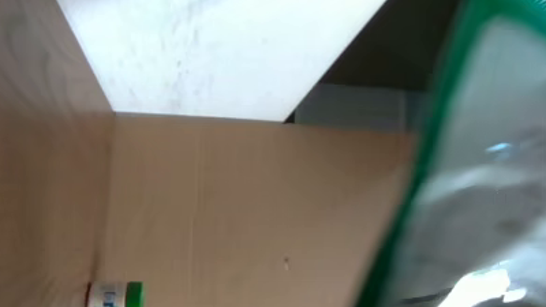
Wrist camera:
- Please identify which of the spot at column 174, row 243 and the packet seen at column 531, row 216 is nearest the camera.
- The packet seen at column 531, row 216.
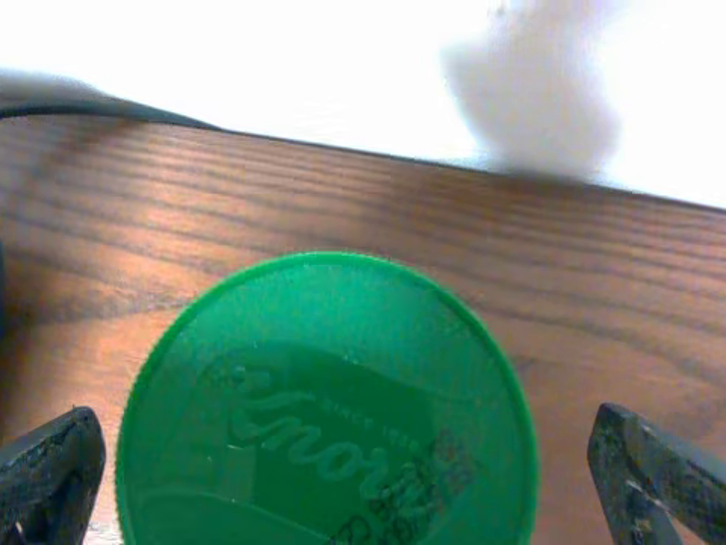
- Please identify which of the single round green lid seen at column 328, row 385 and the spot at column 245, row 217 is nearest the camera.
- The single round green lid seen at column 328, row 385.
